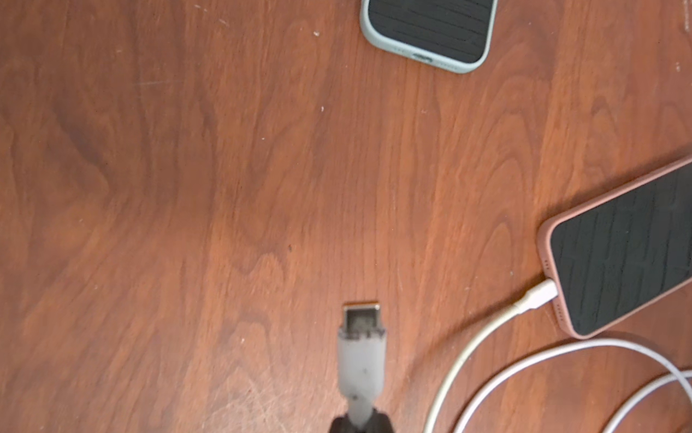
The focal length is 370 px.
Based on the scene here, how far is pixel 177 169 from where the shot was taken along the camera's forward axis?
178 millimetres

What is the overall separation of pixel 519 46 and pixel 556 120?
49mm

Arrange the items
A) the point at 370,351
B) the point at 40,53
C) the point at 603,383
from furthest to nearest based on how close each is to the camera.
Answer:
the point at 603,383, the point at 40,53, the point at 370,351

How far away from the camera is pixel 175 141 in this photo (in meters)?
0.18

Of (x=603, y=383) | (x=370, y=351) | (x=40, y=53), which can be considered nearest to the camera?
(x=370, y=351)

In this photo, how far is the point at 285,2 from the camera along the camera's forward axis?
0.19 meters

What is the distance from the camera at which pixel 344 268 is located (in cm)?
19.7

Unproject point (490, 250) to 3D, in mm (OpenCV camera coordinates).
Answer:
(87, 19, 216)

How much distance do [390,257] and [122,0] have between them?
172 millimetres

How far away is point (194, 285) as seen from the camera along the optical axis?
182mm

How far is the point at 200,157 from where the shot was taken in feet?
0.59

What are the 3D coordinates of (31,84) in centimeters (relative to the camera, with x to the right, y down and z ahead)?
(-13.5, -5.4, 16.5)

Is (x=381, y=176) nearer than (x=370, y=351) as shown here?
No

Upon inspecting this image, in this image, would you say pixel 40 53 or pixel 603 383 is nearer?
pixel 40 53

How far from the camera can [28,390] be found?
0.555 ft

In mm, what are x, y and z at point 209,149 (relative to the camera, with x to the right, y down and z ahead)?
(-66, -30, 181)

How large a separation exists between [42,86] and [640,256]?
13.41 inches

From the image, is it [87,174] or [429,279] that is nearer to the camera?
[87,174]

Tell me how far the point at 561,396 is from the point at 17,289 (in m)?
0.30

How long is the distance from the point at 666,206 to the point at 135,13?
12.86 inches

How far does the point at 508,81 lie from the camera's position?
0.704ft

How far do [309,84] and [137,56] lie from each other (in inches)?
3.11

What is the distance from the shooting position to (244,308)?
0.19 metres
